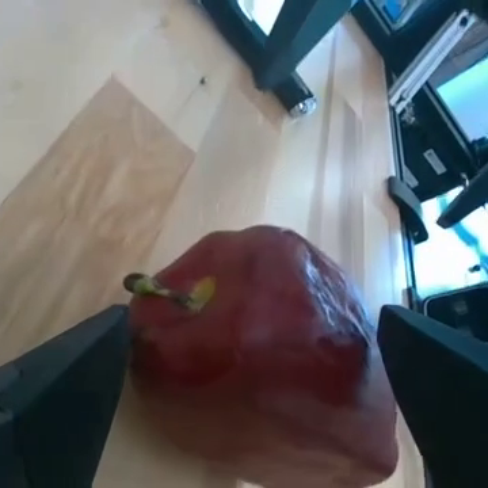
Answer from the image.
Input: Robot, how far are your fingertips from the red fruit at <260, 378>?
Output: About 17 mm from the red fruit at <260, 378>.
